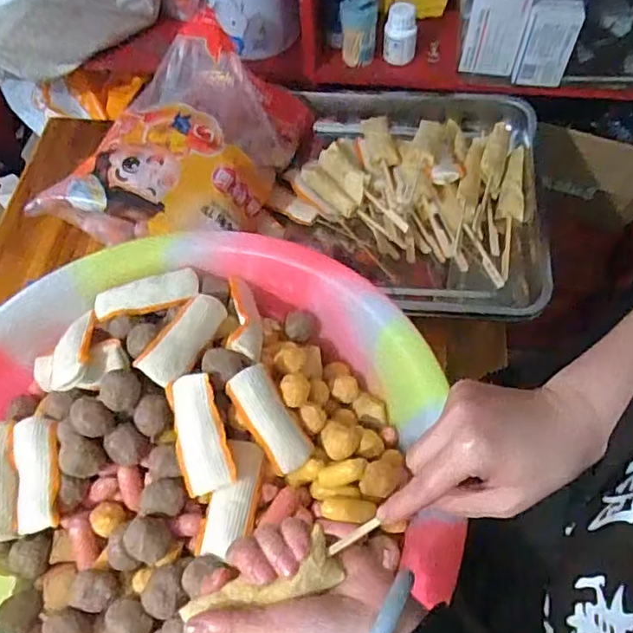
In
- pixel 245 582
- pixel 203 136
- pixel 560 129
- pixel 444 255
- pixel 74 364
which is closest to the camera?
pixel 245 582

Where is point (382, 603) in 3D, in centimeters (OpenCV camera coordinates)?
(3.7, 15.7, 32.2)

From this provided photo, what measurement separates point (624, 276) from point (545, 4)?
61.4 centimetres

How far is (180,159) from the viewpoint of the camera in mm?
647

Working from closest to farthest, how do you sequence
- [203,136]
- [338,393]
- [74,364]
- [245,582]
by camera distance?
[245,582], [74,364], [338,393], [203,136]

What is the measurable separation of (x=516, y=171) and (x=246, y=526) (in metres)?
0.519

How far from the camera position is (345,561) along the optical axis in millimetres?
347

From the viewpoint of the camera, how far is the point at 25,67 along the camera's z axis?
2.650ft

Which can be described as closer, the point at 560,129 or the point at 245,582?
the point at 245,582

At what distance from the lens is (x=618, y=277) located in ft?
3.676

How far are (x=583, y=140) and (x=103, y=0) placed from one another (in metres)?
0.693

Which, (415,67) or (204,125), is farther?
(415,67)

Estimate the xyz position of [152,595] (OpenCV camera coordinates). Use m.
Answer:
(-0.127, 0.218, 0.471)

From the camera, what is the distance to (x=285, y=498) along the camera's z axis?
0.520m

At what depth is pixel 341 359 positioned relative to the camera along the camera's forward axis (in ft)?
2.023

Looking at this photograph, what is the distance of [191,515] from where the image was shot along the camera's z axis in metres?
0.507

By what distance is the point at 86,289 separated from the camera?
59.3 centimetres

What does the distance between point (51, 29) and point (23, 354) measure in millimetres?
446

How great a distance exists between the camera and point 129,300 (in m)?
0.580

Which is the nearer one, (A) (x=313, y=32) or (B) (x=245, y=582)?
(B) (x=245, y=582)

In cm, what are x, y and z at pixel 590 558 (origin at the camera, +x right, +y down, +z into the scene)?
(14.4, 12.6, 30.2)

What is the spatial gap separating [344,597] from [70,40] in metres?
0.771

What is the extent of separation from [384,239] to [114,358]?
0.352 meters
